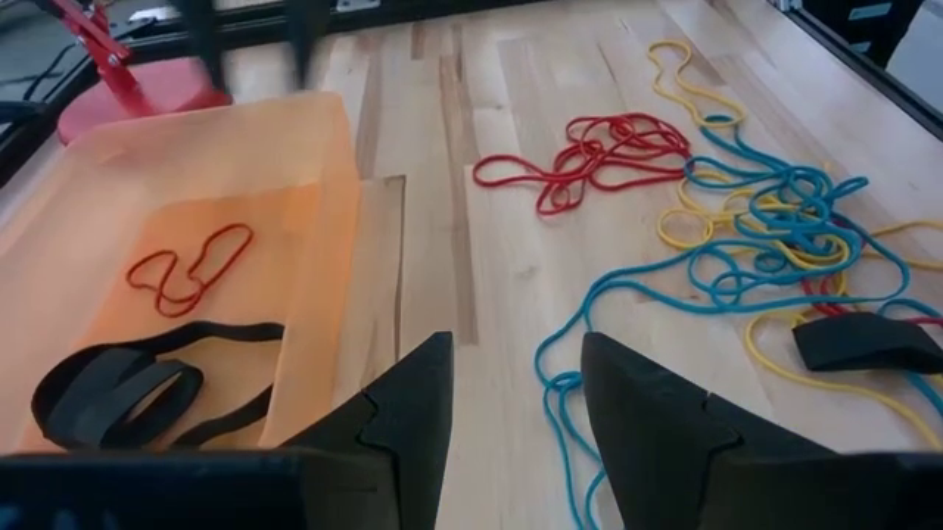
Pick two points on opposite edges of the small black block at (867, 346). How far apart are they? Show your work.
True size ≈ 2.5 cm
Endpoints: (867, 368), (868, 312)
Apparent size = √((868 − 867)² + (368 − 312)²) = 56 px
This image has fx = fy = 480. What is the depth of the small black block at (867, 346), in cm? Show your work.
Distance from the camera = focal length × true size / apparent size = 480 × 2.5 / 56 = 21.4 cm
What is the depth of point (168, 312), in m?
0.29
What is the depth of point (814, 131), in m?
0.33
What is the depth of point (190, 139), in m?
0.33
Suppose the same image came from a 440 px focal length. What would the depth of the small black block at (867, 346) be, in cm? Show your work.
Distance from the camera = focal length × true size / apparent size = 440 × 2.5 / 56 = 19.6 cm
